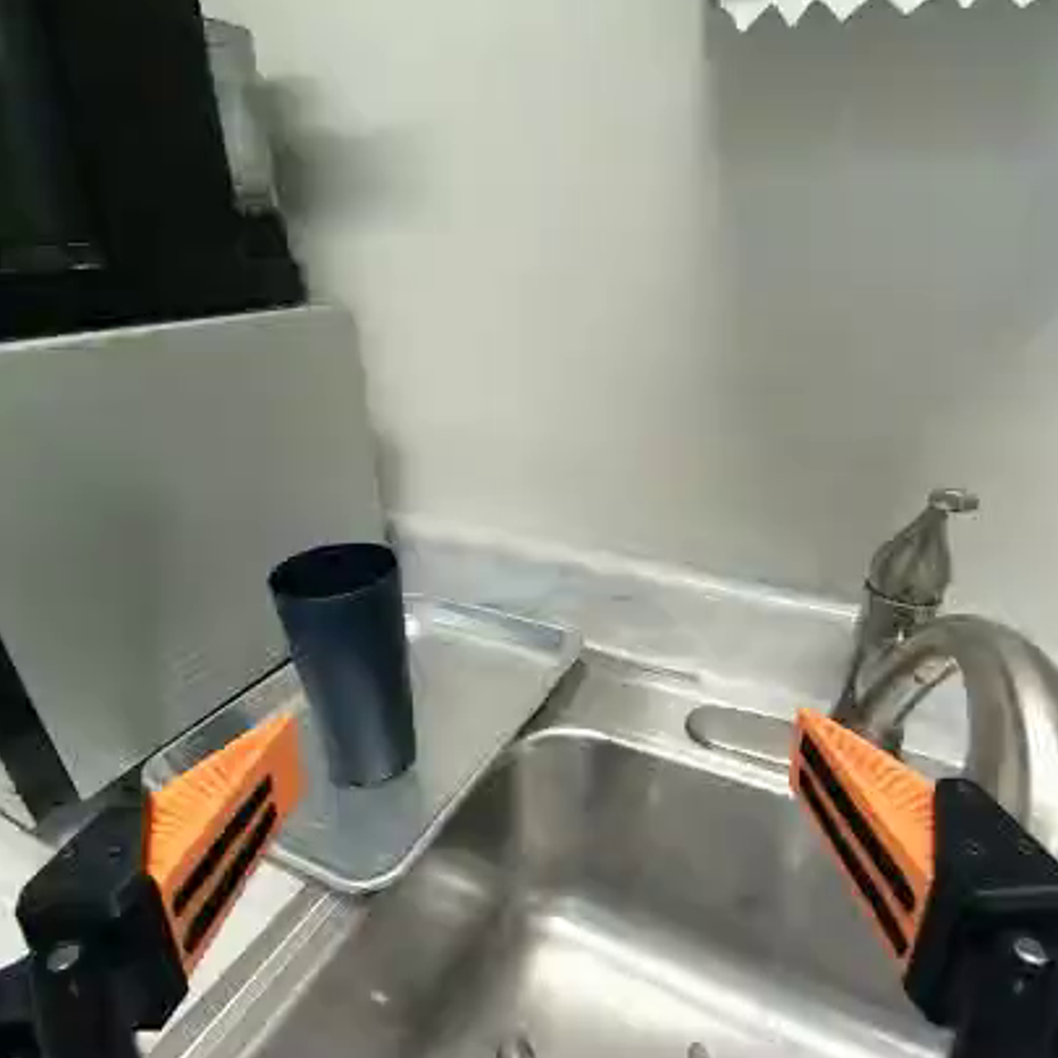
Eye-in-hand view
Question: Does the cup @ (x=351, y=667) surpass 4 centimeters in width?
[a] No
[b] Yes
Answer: [b]

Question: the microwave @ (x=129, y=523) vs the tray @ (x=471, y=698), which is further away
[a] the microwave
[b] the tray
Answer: [b]

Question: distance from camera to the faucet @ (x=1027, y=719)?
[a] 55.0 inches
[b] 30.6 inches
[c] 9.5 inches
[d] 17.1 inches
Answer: [c]

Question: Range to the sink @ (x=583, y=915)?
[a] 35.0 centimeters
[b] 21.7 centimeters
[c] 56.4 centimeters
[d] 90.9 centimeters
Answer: [c]

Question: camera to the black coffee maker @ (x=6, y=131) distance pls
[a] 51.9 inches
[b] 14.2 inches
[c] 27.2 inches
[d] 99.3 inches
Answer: [b]

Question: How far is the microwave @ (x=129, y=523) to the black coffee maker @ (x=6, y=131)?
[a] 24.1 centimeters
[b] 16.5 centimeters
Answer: [a]

